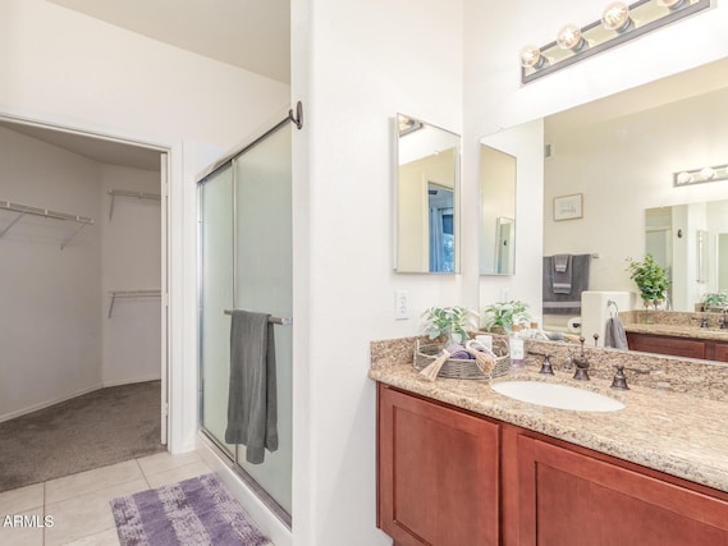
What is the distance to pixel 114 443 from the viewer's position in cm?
275

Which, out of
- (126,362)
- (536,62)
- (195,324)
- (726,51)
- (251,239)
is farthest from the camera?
(126,362)

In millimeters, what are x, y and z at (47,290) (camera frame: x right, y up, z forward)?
(-2917, -164, 3668)

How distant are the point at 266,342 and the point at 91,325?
3298mm

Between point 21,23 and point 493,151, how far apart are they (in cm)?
258

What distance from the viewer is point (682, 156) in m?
1.22

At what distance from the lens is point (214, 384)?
251 cm

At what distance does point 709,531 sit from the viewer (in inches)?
27.4

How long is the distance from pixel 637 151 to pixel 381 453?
1408 millimetres

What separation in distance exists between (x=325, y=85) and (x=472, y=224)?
0.86 m

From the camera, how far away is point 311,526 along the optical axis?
1.37 m

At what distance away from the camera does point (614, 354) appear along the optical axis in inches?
51.4

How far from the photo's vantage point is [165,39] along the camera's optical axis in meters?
2.55

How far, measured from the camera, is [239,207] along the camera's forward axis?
2.19 metres

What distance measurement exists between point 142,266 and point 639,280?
475cm

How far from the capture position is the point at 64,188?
3805mm

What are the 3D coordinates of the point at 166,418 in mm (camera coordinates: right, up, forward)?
(-1334, -988, 2674)

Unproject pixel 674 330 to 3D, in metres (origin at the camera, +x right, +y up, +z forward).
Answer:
(1.00, -0.18, 1.23)

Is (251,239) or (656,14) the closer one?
(656,14)

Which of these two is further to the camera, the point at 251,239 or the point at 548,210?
the point at 251,239

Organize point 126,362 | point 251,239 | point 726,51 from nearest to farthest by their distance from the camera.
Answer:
point 726,51 → point 251,239 → point 126,362

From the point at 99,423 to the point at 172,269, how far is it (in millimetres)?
1525

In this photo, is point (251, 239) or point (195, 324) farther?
point (195, 324)
